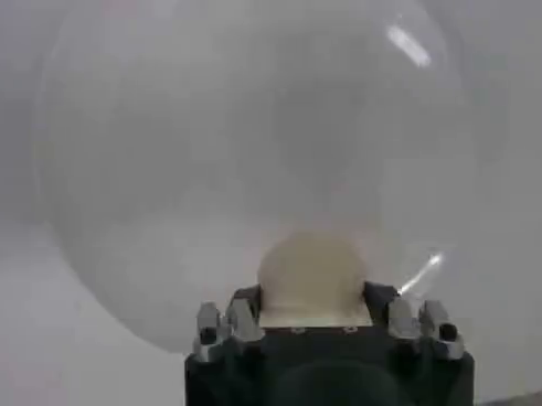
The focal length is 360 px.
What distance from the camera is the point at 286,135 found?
273 mm

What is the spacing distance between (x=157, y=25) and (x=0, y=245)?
0.185m

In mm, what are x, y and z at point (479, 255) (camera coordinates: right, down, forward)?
(187, 47, 307)

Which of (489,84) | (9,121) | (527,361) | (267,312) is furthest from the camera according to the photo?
(527,361)

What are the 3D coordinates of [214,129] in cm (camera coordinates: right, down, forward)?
(-4.0, -5.3, 26.5)

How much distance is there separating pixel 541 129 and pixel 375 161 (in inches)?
6.48

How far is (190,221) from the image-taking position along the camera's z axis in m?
0.270

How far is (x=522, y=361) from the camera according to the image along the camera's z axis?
32.3 centimetres

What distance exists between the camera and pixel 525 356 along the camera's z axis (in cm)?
32.3

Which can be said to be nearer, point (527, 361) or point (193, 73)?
point (193, 73)

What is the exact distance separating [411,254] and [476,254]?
6.6 centimetres

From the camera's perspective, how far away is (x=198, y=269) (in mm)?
274

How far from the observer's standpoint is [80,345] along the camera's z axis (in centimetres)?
27.3

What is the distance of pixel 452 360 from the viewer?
121mm

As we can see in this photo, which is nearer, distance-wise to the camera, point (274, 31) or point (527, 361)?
point (274, 31)

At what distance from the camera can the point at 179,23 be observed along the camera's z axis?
25.0 centimetres

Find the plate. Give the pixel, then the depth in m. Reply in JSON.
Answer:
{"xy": [220, 143], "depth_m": 0.267}

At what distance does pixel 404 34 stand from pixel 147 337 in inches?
11.61
